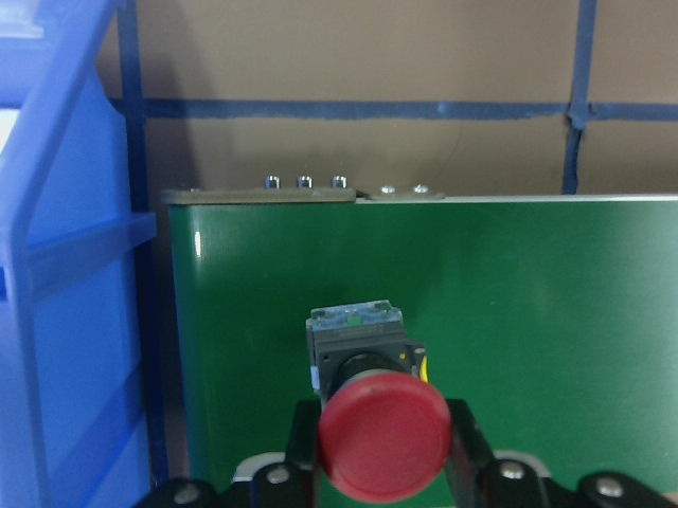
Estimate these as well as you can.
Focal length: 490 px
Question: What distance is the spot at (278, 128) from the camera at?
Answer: The estimated depth of the spot at (278, 128) from the camera is 0.267 m.

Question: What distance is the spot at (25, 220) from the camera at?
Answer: The estimated depth of the spot at (25, 220) from the camera is 0.140 m.

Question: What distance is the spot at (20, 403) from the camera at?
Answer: The estimated depth of the spot at (20, 403) from the camera is 0.141 m.

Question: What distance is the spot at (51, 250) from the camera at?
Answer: The estimated depth of the spot at (51, 250) from the camera is 0.156 m.

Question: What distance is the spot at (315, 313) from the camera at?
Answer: The estimated depth of the spot at (315, 313) from the camera is 0.196 m.

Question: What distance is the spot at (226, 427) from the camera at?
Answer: The estimated depth of the spot at (226, 427) from the camera is 0.218 m.

